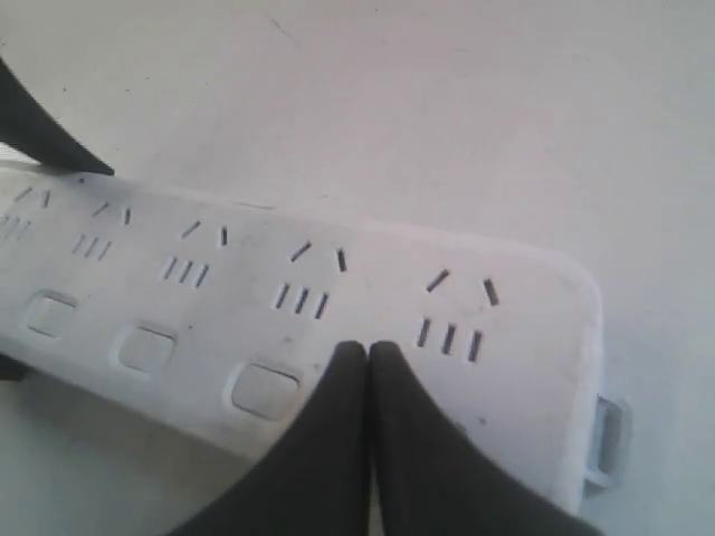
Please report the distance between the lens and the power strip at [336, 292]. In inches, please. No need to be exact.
5 in from the camera.

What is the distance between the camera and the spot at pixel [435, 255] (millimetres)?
Roughly 132 mm from the viewpoint.

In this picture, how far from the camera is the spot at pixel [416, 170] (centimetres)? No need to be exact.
It's 20 cm away.

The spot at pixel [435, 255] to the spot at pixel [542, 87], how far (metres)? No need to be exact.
approx 0.11 m

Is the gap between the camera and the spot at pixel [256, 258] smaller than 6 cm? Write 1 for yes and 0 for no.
0

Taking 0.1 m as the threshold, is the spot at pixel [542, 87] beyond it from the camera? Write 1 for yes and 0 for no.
1

